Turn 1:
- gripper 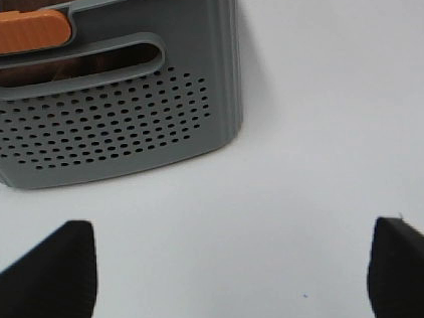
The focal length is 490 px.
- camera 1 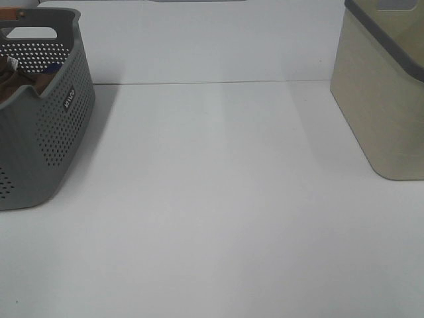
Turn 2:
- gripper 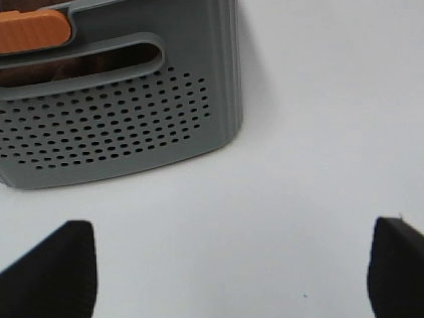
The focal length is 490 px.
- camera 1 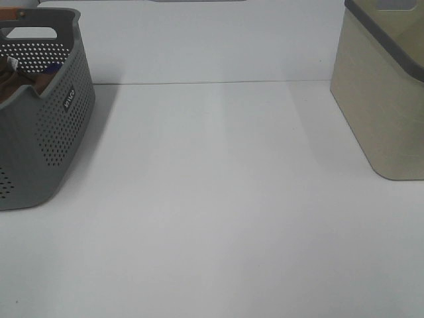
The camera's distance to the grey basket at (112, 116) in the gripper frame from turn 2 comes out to 38.0 centimetres.
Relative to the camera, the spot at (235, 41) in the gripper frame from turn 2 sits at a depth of 37.0 centimetres.
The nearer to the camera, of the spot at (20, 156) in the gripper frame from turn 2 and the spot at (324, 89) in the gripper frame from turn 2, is the spot at (20, 156) in the gripper frame from turn 2.
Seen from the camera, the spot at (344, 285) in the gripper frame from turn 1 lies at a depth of 37.4 centimetres.
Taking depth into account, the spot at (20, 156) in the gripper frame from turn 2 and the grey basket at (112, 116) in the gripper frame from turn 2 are 8.6 centimetres apart.
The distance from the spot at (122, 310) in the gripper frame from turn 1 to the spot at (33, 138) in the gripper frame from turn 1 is 14.6 centimetres.
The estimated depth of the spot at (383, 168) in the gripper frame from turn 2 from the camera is 42.9 centimetres.
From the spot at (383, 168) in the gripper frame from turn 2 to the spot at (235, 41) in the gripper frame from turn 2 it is 17.4 centimetres.
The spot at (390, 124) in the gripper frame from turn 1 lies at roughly 45.7 centimetres from the camera.
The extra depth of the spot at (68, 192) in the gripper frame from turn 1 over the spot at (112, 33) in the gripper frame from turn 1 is 13.6 centimetres.
